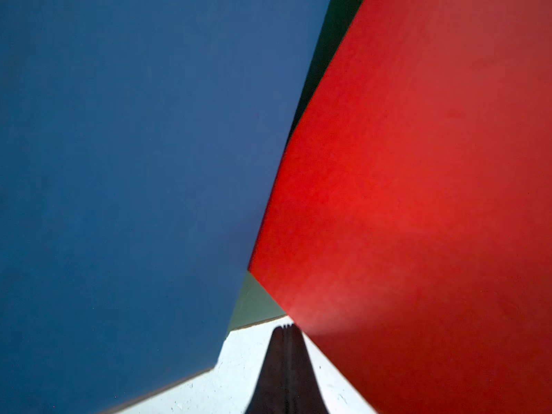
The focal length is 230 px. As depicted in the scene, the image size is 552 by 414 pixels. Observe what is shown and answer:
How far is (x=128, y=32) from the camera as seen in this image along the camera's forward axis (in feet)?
0.164

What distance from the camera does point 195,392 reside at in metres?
0.247

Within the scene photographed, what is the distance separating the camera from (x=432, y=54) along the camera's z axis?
7.2 cm

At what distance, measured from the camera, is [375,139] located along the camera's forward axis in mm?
81

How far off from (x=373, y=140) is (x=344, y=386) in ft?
0.553

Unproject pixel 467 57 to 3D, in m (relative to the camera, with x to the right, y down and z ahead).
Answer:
(0.058, -0.042, 0.066)

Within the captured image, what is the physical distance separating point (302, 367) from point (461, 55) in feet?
0.330

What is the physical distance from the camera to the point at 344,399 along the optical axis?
0.541 feet

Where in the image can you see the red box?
[448, 197]

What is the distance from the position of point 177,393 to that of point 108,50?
313mm

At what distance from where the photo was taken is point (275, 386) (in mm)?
65

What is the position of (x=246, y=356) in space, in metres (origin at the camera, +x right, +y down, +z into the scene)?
(-0.027, 0.132, 0.222)

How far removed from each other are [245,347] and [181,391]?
0.326 feet

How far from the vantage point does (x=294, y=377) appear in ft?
0.222

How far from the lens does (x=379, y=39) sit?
0.086m
